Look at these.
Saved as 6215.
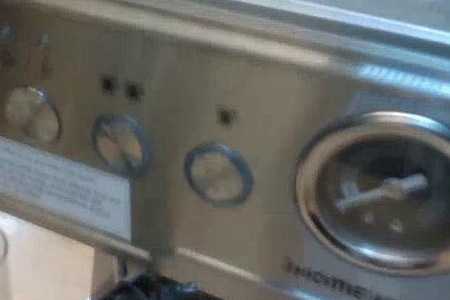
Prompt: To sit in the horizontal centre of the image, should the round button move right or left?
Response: Right.

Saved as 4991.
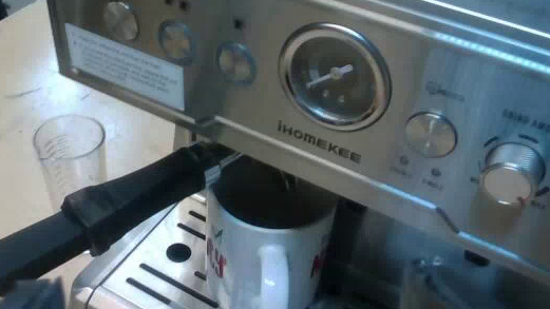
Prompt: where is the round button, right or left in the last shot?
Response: Right.

